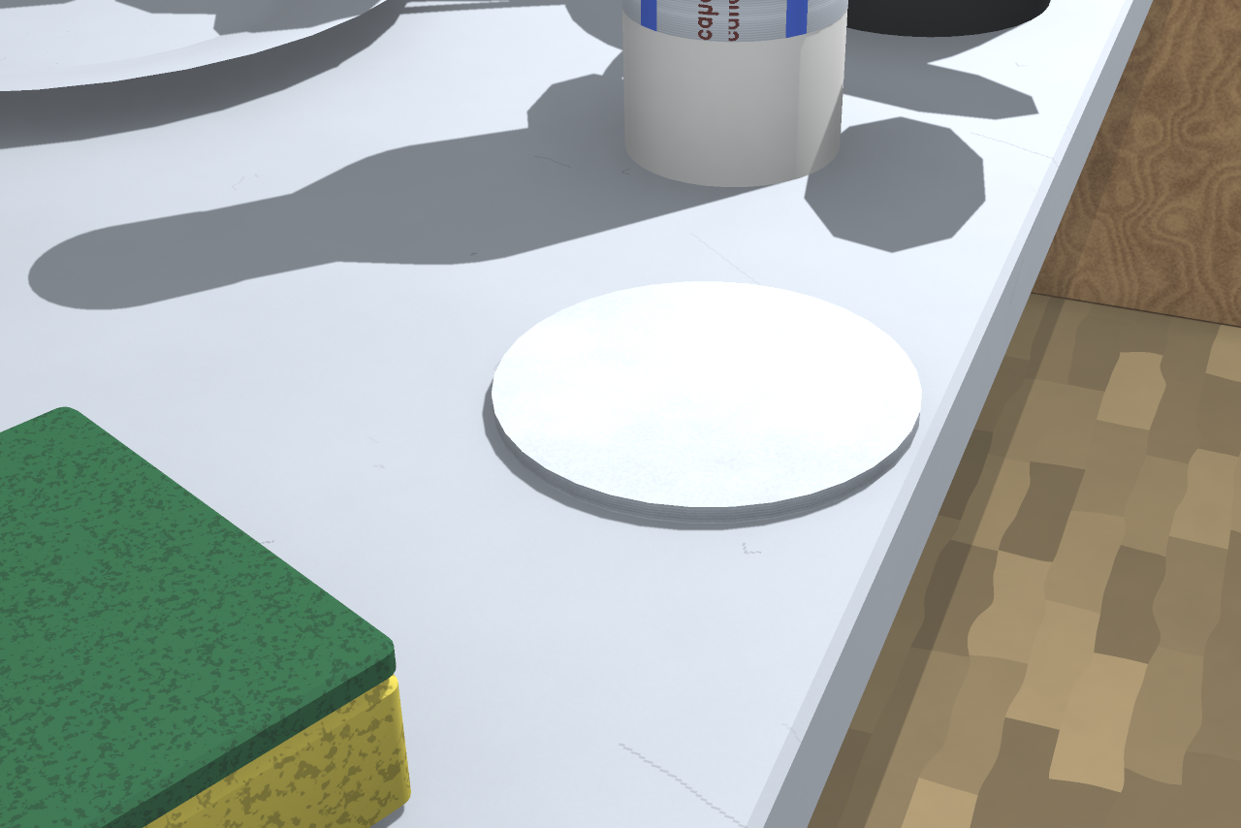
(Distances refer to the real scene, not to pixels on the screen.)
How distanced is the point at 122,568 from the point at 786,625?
4.42 inches

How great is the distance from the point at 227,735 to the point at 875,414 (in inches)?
6.42

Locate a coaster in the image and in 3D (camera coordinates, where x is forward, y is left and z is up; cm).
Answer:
(706, 402), at (35.1, -1.8, 0.2)

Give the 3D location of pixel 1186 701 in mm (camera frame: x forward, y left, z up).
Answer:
(1298, -433, -220)

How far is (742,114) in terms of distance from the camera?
1.434 ft

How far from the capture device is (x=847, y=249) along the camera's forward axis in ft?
1.37

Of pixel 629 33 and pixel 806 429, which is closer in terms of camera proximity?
pixel 806 429

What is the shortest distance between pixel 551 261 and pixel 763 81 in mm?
74

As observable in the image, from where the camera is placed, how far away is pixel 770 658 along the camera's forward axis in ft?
0.95

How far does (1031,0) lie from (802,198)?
0.15 m

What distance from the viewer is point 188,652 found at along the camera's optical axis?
24.3cm

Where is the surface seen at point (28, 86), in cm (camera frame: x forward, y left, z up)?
(47.4, 16.6, 9.2)

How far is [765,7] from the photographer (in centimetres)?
42.2

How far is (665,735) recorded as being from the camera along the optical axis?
0.898 ft

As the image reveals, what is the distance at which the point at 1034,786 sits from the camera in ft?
4.02

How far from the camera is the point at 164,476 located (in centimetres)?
28.1

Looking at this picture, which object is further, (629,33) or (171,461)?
(629,33)

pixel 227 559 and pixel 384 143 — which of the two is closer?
pixel 227 559
